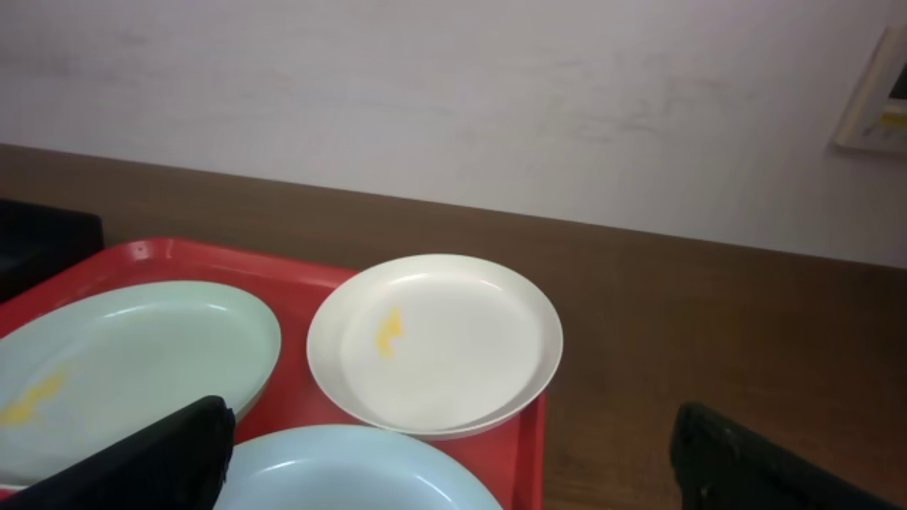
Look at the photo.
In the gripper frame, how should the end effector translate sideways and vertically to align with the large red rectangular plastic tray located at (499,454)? right 3.0 centimetres and down 15.9 centimetres
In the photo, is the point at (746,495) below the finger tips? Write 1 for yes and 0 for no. 1
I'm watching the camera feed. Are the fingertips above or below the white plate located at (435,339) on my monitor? below
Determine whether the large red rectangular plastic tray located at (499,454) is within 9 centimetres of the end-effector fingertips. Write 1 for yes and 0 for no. 0
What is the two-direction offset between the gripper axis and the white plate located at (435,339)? left 1.2 centimetres and down 13.9 centimetres
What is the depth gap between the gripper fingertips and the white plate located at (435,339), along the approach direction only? 22.7 centimetres
